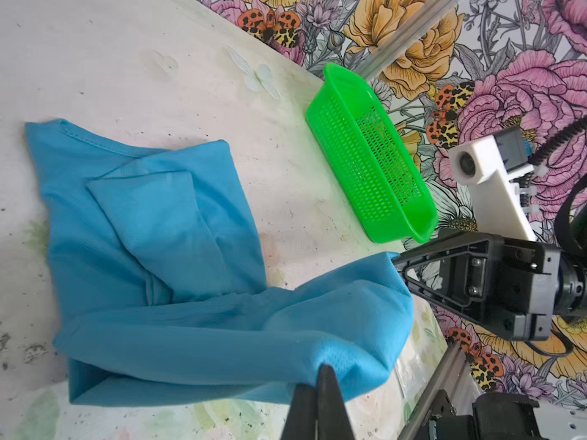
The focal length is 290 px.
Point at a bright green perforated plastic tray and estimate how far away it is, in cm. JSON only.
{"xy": [346, 116], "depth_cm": 51.0}
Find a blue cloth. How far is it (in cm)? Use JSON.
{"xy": [157, 218], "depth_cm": 25.7}
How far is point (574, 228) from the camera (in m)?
0.241
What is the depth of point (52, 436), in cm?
16.6
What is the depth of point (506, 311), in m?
0.208
